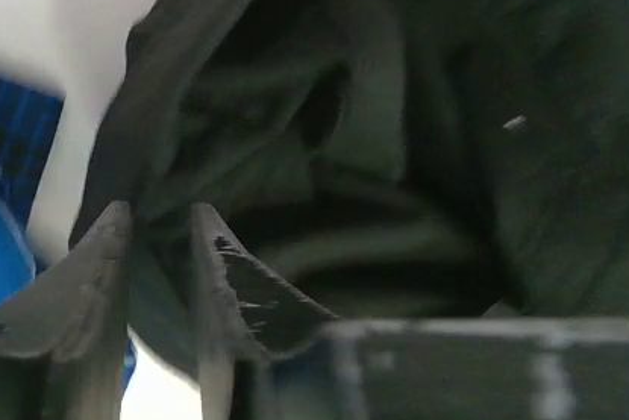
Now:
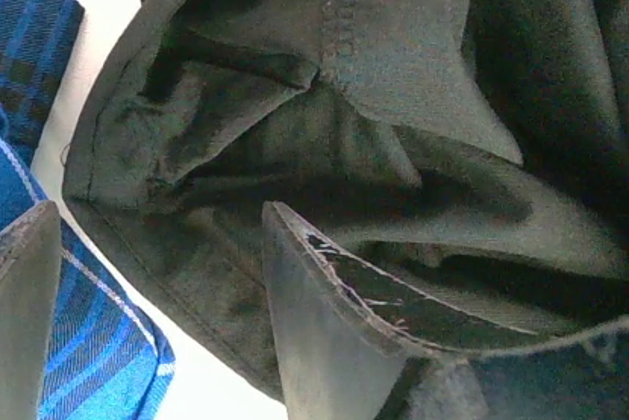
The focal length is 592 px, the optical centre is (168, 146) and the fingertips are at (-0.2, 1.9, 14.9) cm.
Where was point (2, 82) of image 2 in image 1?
[5, 157]
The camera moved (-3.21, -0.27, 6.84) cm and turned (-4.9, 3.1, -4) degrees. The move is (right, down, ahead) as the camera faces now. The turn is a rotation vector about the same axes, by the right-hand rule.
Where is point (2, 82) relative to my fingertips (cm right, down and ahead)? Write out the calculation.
In image 1: (5, 157)
Lens distortion: small
Corrected for the turn = (5, 157) rotated by (4.9, -3.1, 4) degrees = (-29, 93)
Shift in x = -29 - 2 = -31 px
Pixels from centre = -29 - 168 = -197 px
Depth = (focal length * move right - pixels from centre * move ahead) / shift = (592 * (-3.21) - (-197) * 6.84) / (-31) = (-1900.32 - (-1347.48)) / (-31) = -552.84 / (-31) = 17.8 cm
Right of the camera = (x - centre x) * depth / focal length = (2 - 168) * 17.8 / 592 = -5.0 cm
Down from the camera = (y - centre y) * depth / focal length = (82 - 146) * 17.8 / 592 = -1.9 cm
Offset = (right, down, depth) - fingertips = (-5.0, -1.9, 17.8) - (-0.2, 1.9, 14.9) = (-4.8, -3.8, 2.9) cm
If I closed now, would that point be between the fingertips? no
